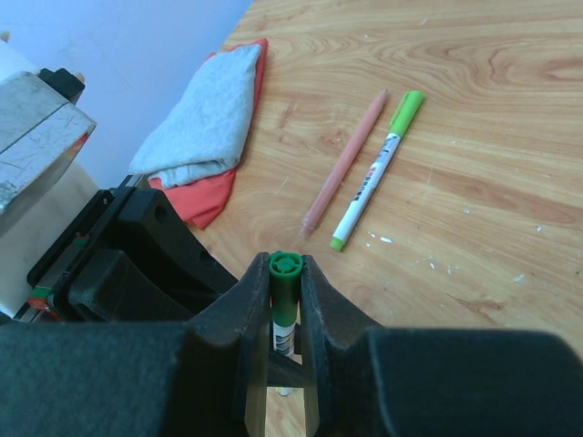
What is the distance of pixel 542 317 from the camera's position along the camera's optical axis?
17.0 centimetres

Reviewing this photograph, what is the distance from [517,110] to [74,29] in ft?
2.081

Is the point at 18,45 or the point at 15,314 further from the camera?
the point at 18,45

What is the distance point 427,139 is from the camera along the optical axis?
0.854 feet

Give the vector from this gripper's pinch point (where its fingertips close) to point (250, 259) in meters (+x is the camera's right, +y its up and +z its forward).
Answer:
(-0.028, -0.019, 0.173)

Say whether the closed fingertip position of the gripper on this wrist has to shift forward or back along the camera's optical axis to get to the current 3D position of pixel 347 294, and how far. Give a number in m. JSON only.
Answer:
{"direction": "forward", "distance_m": 0.094}

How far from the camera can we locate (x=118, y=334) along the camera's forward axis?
3.3 cm

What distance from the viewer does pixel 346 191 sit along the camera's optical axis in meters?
0.287

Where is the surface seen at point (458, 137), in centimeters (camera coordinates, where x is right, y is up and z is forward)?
(11.8, 5.5, 24.5)

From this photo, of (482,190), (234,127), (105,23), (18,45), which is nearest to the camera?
(482,190)

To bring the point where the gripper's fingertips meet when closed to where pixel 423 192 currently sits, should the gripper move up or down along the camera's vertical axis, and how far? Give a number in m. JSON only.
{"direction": "up", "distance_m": 0.036}

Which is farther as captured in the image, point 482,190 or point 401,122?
point 401,122

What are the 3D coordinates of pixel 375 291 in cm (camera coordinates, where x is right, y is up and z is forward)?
(5.7, -4.9, 23.1)

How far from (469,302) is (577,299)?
0.154 feet

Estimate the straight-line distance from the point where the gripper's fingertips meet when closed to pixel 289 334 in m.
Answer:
0.036

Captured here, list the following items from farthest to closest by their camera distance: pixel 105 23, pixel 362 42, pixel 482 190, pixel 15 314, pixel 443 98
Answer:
1. pixel 105 23
2. pixel 362 42
3. pixel 443 98
4. pixel 482 190
5. pixel 15 314

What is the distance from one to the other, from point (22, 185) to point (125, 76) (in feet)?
2.052

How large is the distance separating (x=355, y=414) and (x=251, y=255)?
10.91 inches

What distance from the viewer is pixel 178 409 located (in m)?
0.031

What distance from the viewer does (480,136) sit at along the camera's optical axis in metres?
0.235

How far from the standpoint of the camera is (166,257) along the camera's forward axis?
152 millimetres

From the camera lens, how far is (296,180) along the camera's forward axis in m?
0.334

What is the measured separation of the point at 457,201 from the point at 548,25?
141 mm

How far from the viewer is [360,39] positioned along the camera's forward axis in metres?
0.375

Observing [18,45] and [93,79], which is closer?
[18,45]

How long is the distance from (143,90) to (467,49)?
1.821ft

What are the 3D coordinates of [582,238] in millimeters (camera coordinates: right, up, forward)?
(146, -11, 174)
